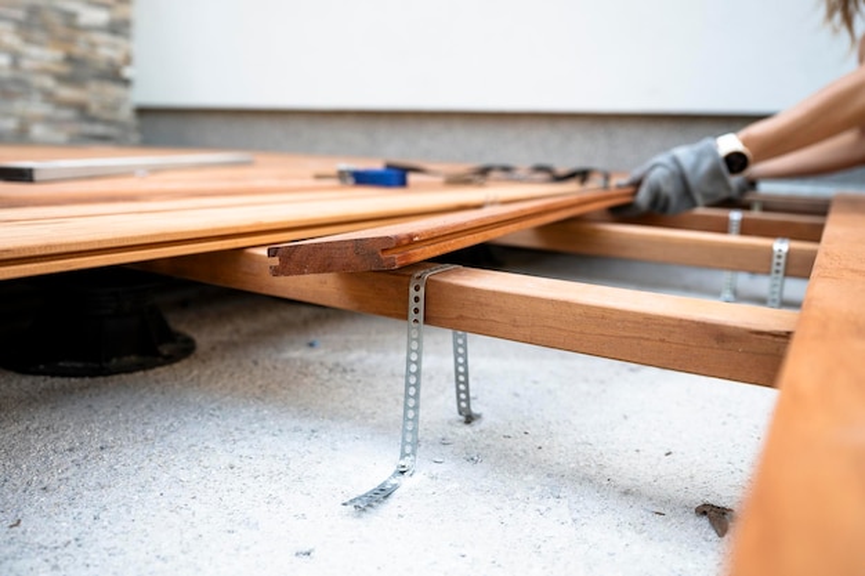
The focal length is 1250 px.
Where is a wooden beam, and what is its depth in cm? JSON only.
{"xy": [536, 310], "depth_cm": 109.8}
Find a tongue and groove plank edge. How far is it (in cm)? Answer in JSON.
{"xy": [431, 235], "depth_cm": 115.9}
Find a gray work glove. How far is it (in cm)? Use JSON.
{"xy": [683, 181], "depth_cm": 175.4}
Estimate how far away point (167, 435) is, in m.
1.235
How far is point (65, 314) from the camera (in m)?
1.441
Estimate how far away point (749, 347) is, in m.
1.010
